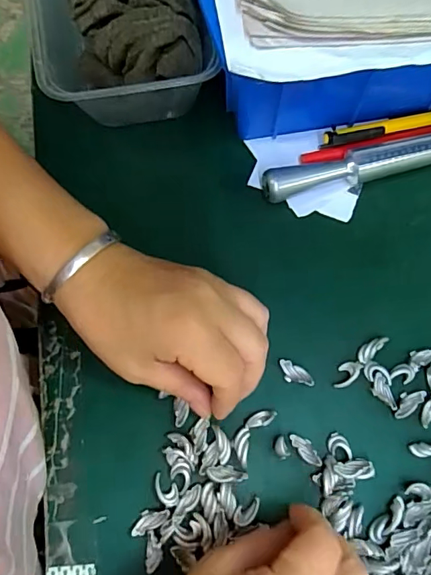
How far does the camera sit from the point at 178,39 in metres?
0.297

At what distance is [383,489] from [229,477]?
9.5 centimetres

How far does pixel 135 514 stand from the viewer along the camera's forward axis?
0.278 meters

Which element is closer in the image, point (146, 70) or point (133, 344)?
point (133, 344)

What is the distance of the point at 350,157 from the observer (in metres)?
0.316

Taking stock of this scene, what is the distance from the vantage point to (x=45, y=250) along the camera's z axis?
252mm

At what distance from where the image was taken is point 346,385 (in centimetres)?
29.5

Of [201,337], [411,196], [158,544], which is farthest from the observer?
[411,196]

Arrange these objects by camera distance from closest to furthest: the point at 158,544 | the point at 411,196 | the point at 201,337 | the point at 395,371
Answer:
the point at 201,337, the point at 158,544, the point at 395,371, the point at 411,196

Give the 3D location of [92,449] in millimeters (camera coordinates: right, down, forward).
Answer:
(-75, 101, 291)

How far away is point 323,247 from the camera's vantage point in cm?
31.9

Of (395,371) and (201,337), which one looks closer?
(201,337)

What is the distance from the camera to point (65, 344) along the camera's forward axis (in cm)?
30.7

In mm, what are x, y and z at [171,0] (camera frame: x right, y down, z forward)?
(-27, -180, 307)

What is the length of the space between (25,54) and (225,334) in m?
1.403

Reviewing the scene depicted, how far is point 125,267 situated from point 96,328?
0.116 feet

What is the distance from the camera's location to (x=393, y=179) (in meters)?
0.331

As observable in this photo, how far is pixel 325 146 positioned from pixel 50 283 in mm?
203

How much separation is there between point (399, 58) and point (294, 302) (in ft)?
0.487

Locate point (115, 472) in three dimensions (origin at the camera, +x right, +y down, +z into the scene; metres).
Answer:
(-0.061, 0.113, 0.286)

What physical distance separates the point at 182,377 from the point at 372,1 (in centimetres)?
22.3

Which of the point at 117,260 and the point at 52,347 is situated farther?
the point at 52,347

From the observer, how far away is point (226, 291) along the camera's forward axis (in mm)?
261
